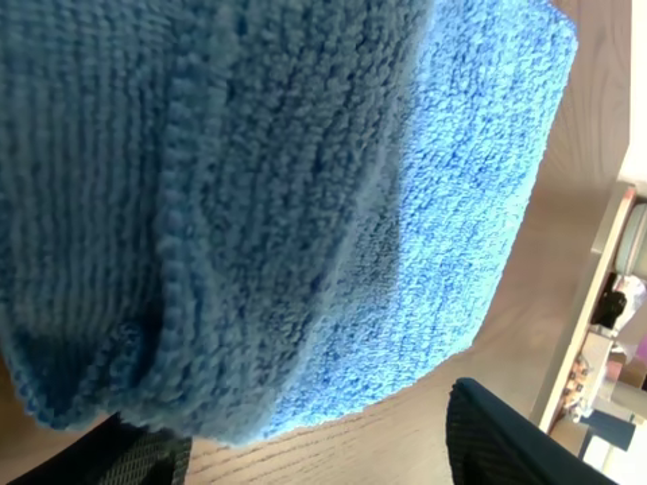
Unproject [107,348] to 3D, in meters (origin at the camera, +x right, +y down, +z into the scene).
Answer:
(-0.031, 0.015, 0.062)

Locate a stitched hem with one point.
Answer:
(173, 202)

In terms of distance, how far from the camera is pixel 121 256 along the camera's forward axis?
0.196 ft

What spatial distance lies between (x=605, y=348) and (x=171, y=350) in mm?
1213

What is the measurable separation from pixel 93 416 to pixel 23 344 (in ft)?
0.05

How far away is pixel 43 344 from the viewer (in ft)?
0.20

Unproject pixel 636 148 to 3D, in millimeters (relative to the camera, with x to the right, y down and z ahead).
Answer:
(562, -168, 788)

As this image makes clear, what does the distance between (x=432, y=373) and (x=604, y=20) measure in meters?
0.30

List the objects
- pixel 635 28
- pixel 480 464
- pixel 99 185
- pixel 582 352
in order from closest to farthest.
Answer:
pixel 99 185, pixel 480 464, pixel 635 28, pixel 582 352

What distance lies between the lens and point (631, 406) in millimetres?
1365

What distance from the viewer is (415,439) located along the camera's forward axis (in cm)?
29.2

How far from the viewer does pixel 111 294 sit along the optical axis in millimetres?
61

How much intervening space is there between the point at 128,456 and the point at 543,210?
381 mm

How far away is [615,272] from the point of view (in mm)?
1068

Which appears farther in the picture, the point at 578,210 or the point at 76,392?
the point at 578,210

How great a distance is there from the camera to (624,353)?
55.04 inches

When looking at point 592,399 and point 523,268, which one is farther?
point 592,399

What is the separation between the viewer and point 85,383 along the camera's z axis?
62 millimetres
